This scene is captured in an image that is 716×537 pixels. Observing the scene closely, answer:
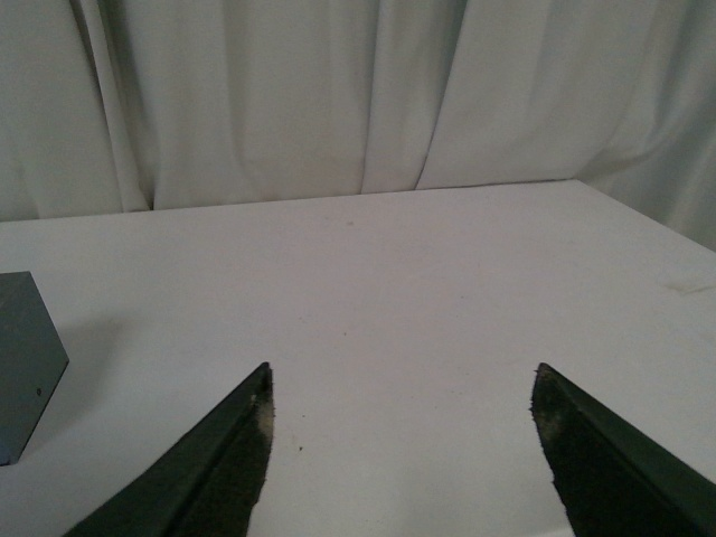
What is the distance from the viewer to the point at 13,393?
280 mm

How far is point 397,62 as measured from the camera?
1.737 ft

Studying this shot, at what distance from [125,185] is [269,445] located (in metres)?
0.568

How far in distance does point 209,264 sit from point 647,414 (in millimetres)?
413

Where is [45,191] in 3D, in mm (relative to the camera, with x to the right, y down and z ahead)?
(-392, -103, 551)

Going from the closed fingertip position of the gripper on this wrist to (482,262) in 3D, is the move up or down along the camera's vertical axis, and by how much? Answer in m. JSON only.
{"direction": "up", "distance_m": 0.035}

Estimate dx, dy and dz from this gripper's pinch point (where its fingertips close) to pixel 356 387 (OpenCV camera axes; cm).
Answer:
(-1.0, 6.0, 22.3)

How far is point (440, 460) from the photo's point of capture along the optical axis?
271 mm

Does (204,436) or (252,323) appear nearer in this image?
(204,436)

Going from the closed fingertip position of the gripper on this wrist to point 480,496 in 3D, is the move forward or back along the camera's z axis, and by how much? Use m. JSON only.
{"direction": "forward", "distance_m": 0.151}

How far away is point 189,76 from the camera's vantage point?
50.2 cm

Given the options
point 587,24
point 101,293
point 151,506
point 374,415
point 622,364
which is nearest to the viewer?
point 151,506

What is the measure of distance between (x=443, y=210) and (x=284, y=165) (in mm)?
225

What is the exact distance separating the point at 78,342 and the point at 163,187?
0.284m

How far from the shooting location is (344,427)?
292 millimetres

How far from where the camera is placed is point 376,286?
442 mm

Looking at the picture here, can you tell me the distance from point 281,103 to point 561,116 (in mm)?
387

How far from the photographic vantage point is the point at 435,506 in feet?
0.807

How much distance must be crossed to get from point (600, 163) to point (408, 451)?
0.625 metres

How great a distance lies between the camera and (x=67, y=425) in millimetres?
291

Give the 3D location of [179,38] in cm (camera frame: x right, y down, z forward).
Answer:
(-19.2, -25.3, 47.4)

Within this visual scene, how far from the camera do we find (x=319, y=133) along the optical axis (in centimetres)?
58.2

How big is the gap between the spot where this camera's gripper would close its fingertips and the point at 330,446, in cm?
20.0

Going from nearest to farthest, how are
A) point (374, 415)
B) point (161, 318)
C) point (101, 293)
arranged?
point (374, 415) < point (161, 318) < point (101, 293)

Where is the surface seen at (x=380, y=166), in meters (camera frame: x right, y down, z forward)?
(0.031, -0.151, 0.625)

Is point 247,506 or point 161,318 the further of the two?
point 161,318

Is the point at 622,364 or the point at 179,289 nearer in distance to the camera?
the point at 622,364
